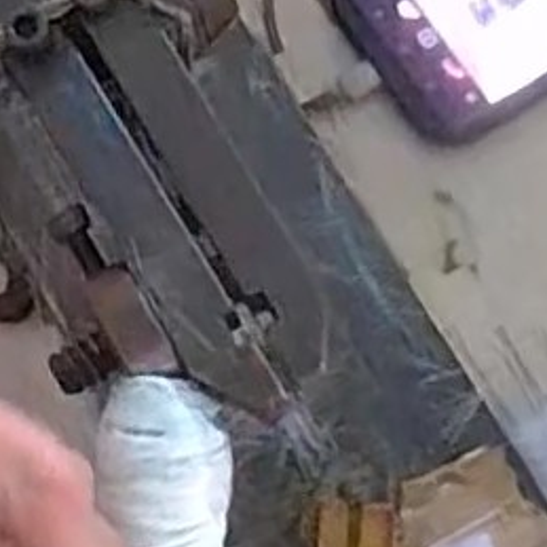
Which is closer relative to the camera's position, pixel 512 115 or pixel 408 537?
pixel 408 537

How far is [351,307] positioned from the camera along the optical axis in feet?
1.198

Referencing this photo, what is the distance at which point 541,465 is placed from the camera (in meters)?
0.359

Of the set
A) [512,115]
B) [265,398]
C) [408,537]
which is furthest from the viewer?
[512,115]

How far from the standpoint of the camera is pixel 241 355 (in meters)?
0.250

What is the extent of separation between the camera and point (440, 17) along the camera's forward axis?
0.427 m

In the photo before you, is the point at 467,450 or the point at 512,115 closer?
the point at 467,450

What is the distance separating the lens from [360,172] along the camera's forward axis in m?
0.420

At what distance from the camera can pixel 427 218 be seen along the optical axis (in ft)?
1.365

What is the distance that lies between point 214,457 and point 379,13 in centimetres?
22.9

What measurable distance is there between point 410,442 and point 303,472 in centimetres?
3.4

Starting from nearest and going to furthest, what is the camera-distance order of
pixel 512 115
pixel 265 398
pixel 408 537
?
1. pixel 265 398
2. pixel 408 537
3. pixel 512 115

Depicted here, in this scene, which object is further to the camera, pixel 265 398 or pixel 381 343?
pixel 381 343

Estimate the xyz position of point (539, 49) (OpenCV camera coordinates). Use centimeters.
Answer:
(9.7, -8.1, 42.2)

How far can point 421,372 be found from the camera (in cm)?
36.0

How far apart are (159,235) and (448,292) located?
0.178 m

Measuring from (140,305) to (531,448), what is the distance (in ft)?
0.518

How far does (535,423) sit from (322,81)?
5.80 inches

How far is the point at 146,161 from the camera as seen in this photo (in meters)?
0.264

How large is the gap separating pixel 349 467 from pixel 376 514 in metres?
0.018

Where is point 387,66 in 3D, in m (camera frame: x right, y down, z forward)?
(0.042, -0.075, 0.424)

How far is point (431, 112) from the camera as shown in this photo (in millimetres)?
420

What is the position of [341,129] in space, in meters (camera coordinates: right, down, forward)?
(0.024, -0.052, 0.422)
